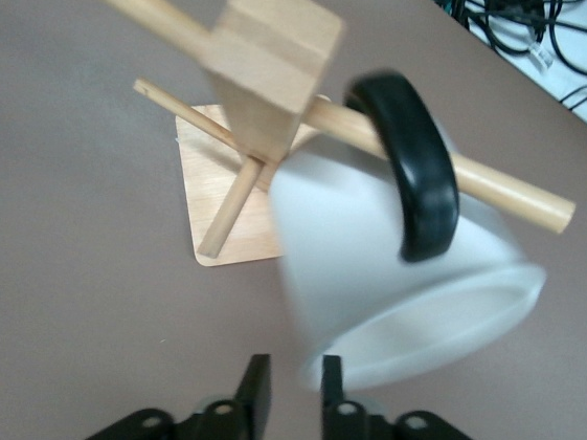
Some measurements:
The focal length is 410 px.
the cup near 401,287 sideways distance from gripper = 3.9 centimeters right
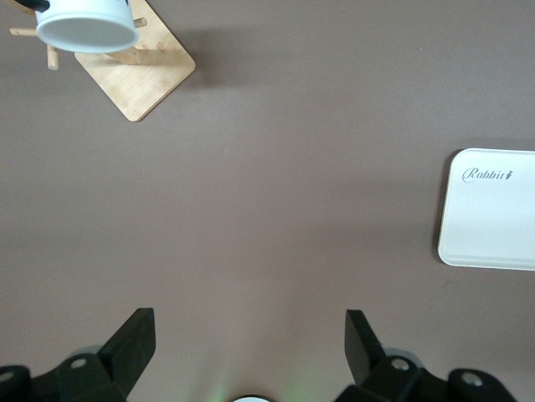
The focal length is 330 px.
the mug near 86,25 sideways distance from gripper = 17.2 centimeters left
